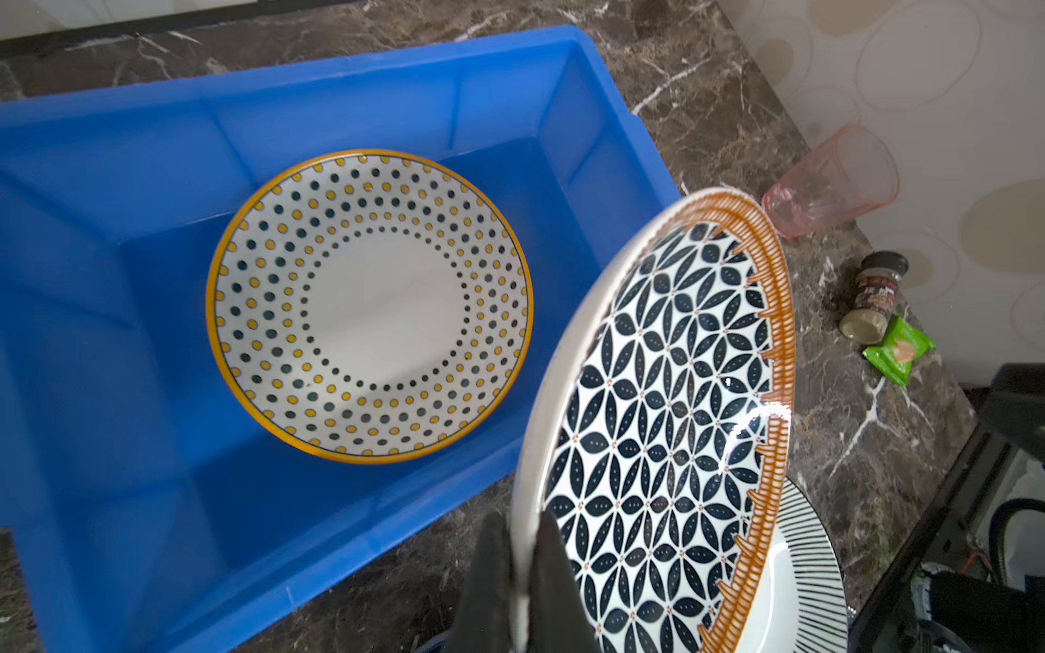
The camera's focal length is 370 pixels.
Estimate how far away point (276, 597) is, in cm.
15.2
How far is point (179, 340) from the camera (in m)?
0.238
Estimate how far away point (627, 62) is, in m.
0.426
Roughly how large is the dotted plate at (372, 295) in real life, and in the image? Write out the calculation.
Actual span ≈ 20.0 cm
Opposite edges: (369, 150), (369, 463)
Apparent span = 463 − 150 = 313 px
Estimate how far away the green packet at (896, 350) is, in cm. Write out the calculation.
Actual span ≈ 6.5 cm
Opposite edges: (882, 371), (914, 328)
Apparent span = √((914 − 882)² + (371 − 328)²) = 54 px
Distance from the camera = focal length × actual span ÷ apparent span = 370 × 6.5 ÷ 54 = 44.5 cm
